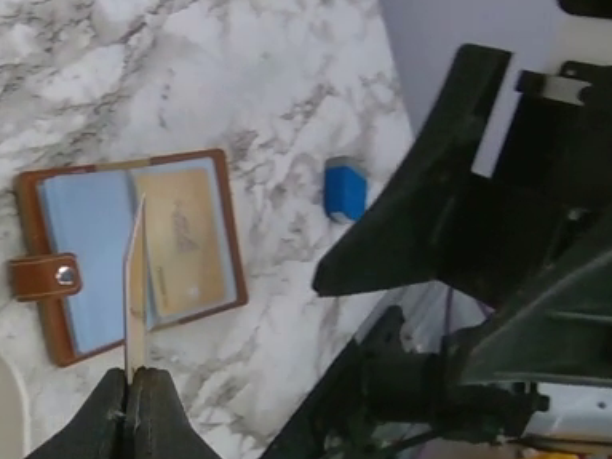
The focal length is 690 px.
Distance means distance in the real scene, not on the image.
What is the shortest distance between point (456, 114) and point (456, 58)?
2.7 centimetres

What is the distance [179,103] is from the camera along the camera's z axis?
466 mm

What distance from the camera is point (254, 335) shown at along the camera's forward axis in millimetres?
511

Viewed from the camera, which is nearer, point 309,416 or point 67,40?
point 67,40

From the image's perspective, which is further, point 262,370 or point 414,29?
point 414,29

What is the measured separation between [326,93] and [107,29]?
272 millimetres

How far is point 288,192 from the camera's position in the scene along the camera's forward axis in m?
0.574

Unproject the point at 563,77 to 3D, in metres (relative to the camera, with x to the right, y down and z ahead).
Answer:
(0.097, -0.058, 0.301)

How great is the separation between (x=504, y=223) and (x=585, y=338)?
0.063 m

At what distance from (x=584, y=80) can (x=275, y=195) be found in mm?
295

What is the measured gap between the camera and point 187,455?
3.56 inches

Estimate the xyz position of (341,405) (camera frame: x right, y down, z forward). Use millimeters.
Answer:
(29, 150, 598)

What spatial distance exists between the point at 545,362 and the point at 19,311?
23.9 centimetres

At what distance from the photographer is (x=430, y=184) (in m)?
0.294

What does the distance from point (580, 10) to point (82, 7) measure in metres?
0.256

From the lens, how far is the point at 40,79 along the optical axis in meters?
0.363

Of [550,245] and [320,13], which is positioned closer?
[550,245]

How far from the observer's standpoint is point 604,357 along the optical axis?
0.861 feet

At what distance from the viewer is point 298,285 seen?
1.877 feet

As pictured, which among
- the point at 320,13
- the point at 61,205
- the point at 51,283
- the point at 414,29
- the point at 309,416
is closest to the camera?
the point at 51,283

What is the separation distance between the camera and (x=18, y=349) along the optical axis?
32.9 cm

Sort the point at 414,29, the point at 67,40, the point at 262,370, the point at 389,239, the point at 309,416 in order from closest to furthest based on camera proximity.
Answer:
the point at 389,239 → the point at 67,40 → the point at 262,370 → the point at 309,416 → the point at 414,29

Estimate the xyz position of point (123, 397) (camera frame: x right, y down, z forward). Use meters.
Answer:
(-0.032, 0.030, 0.119)
